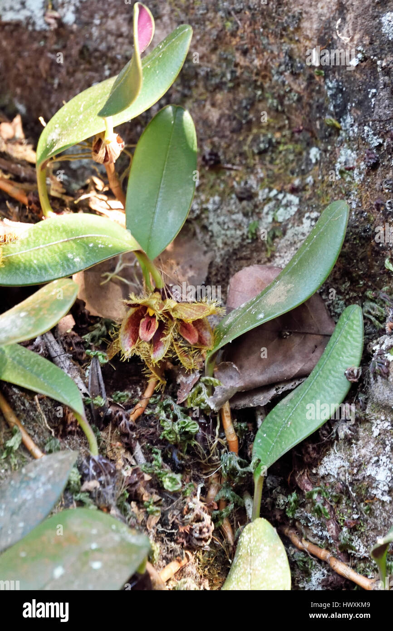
Query: Could a parallel gripper set to 4 cm close around the green leaf at (313, 394)?
(A) No
(B) Yes
Result: B
Query: Across, is the leaf with white spot at (258, 560) bigger than 4.7 cm?
(A) Yes
(B) No
Result: B
Query: Need the green leaf at (313, 394)'s length.
(A) 18.0 cm
(B) 8.8 cm
Result: B
Query: How broad is the hairy orchid flower at (166, 330)?
(A) 2.4 cm
(B) 4.4 cm
Result: B
Query: Estimate depth: the hairy orchid flower at (166, 330).
(A) 34.9 cm
(B) 22.8 cm
(C) 53.3 cm
(D) 14.9 cm
Result: A
